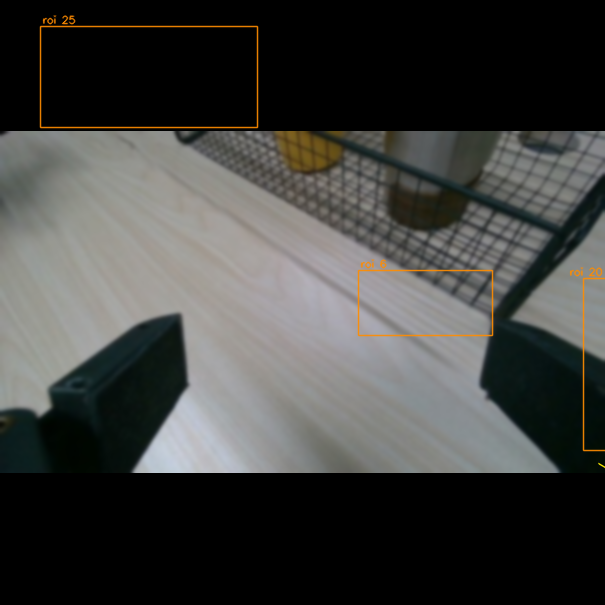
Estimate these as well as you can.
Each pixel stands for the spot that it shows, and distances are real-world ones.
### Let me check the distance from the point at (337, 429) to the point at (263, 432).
4.1 cm

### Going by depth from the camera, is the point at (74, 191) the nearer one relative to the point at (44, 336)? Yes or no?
No

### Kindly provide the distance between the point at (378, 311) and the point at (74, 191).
34.0 cm

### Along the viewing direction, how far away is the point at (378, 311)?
20.5 cm

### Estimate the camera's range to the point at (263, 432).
17.2 cm

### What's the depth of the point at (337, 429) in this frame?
16.8 cm

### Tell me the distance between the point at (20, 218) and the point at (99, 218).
8.9 cm

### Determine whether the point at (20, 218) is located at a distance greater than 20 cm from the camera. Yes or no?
Yes

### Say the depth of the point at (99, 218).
29.7 cm

